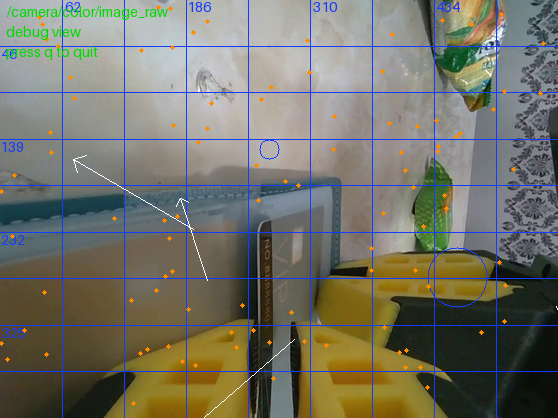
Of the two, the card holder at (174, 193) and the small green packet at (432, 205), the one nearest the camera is the card holder.
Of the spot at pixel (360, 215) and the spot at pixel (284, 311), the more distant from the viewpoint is the spot at pixel (360, 215).
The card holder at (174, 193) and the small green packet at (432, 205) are 21.2 cm apart.
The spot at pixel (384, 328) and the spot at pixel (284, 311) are 3.2 cm apart.
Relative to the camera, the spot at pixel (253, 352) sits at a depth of 8.5 cm.
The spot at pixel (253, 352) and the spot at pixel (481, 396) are 6.4 cm apart.
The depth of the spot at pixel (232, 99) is 9.9 cm.
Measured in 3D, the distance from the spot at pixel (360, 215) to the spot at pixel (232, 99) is 10.4 cm.
